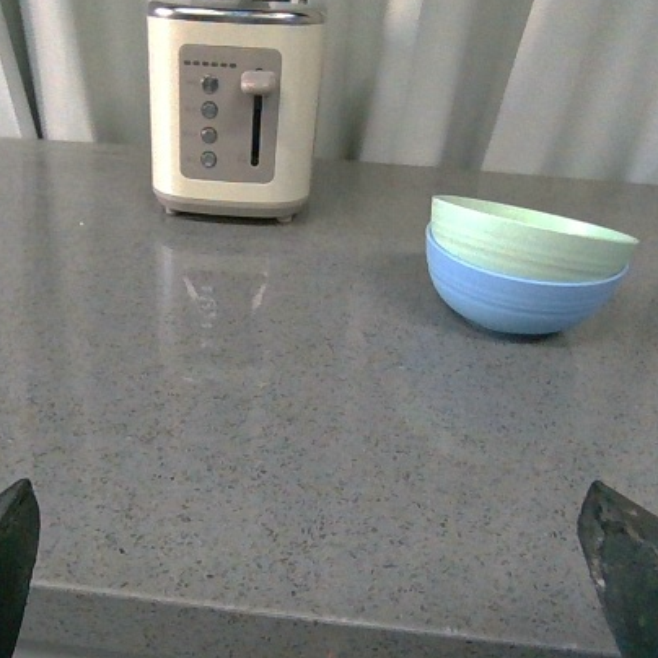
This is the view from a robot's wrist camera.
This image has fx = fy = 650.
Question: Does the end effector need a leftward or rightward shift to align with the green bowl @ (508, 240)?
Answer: Hmm, right.

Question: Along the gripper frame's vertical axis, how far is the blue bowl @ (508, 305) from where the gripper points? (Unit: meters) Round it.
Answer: Go 0.10 meters down.

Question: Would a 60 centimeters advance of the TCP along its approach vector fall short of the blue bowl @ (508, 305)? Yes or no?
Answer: No

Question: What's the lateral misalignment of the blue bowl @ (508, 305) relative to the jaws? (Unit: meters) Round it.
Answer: Roughly 0.16 meters right.

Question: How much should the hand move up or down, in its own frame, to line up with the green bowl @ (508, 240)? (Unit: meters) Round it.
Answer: The gripper should go 0.06 meters down.

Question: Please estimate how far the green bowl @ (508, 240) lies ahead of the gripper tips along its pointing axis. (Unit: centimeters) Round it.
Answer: 30 centimeters or so.

